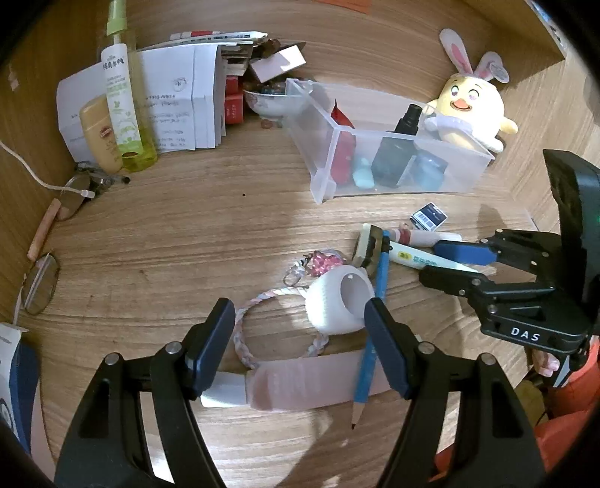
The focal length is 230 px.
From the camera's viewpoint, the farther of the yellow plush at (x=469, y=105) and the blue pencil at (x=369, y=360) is the yellow plush.
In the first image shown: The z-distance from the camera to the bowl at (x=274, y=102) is 10.7 inches.
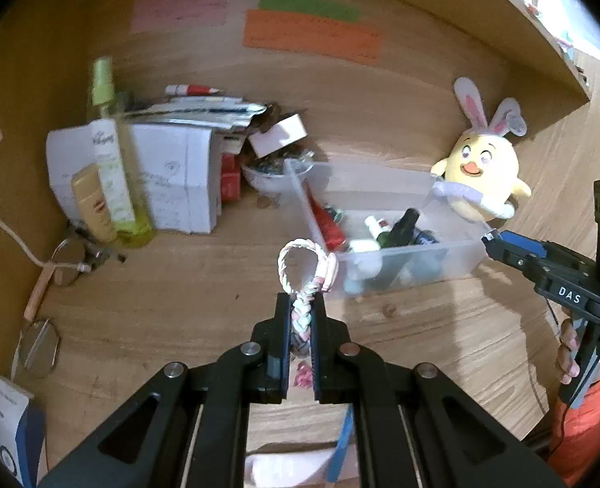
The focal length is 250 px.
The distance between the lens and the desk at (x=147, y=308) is 8.2 inches.
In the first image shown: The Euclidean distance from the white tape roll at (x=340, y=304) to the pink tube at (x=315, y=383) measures 1.8 inches.
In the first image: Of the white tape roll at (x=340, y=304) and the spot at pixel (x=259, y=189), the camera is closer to the white tape roll at (x=340, y=304).
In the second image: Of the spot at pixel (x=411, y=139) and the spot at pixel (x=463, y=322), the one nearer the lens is the spot at pixel (x=463, y=322).
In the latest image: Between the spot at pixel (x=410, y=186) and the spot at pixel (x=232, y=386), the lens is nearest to the spot at pixel (x=232, y=386).
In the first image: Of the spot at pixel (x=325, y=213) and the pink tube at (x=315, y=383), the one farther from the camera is the spot at pixel (x=325, y=213).
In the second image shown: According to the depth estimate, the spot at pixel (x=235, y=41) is 10.2 inches from the camera.
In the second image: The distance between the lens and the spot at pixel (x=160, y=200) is 10.1 inches.
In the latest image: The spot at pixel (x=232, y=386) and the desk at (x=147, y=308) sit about 7.8 inches from each other.
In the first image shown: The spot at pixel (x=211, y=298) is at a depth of 5.7 inches.
